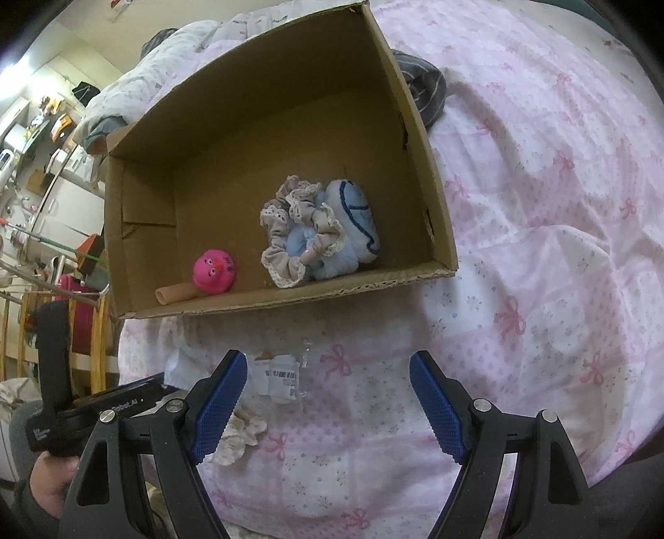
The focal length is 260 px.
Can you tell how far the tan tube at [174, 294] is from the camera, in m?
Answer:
0.235
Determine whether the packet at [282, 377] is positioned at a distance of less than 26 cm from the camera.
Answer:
Yes.
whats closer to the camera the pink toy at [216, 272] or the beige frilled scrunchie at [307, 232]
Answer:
beige frilled scrunchie
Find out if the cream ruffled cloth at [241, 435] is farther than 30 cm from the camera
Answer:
No.
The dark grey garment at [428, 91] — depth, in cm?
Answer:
18.3
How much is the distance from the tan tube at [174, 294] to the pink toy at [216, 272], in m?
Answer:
0.066
